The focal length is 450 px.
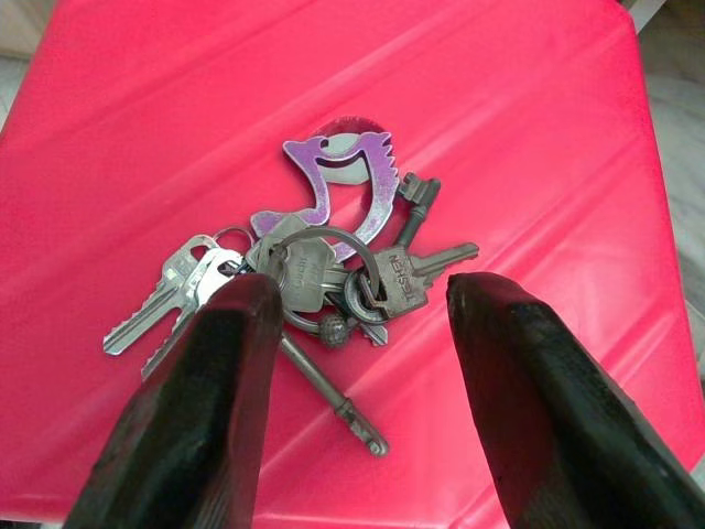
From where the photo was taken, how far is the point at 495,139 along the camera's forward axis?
174mm

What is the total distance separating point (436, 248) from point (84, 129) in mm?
132

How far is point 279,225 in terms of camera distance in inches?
5.53

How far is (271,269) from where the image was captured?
132 mm

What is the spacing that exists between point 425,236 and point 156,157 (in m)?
0.099

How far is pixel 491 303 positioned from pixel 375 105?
11.6 centimetres

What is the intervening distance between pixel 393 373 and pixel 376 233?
1.82 inches

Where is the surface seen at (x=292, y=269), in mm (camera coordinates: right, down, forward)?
(-17, 2, 133)

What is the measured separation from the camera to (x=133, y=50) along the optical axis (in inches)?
6.67

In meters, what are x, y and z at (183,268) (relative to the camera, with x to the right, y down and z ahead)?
(-0.053, 0.002, 0.141)

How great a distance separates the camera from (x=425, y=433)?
136 millimetres

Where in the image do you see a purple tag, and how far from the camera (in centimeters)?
[353, 183], 15.9 centimeters

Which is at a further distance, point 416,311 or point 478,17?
point 478,17

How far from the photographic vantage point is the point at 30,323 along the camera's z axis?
0.134m

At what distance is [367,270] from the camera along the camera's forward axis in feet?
0.435

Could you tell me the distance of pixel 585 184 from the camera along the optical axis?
172 millimetres

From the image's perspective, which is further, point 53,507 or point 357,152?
point 357,152
